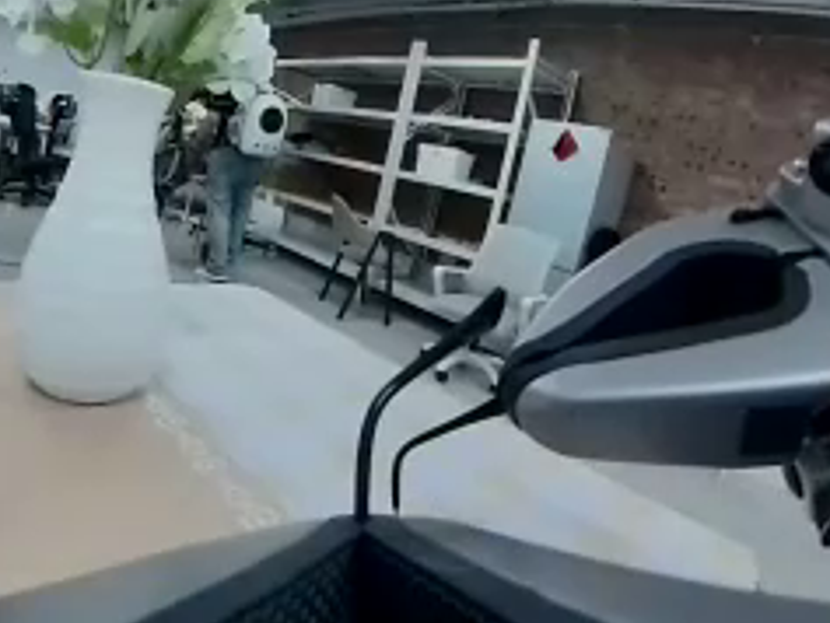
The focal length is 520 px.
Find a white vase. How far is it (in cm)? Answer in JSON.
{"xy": [96, 271], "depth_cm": 29.3}
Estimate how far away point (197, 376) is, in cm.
39.1
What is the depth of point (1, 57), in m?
4.59
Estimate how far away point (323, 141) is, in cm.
485.9
